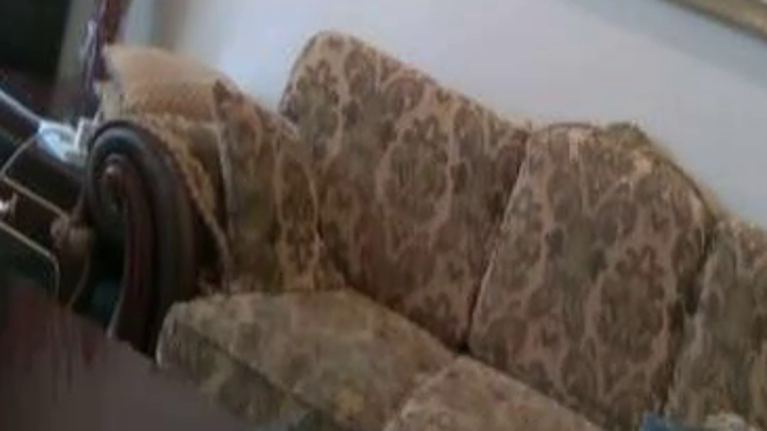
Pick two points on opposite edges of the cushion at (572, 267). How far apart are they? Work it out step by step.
Actual span ≈ 53.4 cm
Edge pixels: (495, 242), (687, 304)
Apparent span = √((687 - 495)² + (304 - 242)²) = 202 px
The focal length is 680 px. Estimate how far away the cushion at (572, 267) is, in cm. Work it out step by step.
Distance from the camera = focal length × actual span / apparent span = 680 × 53.4 / 202 = 179.8 cm
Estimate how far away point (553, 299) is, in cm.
188.1
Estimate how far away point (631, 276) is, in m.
1.850
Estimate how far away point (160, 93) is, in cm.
201.0
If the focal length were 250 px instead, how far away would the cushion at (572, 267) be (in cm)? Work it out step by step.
Distance from the camera = focal length × actual span / apparent span = 250 × 53.4 / 202 = 66.1 cm
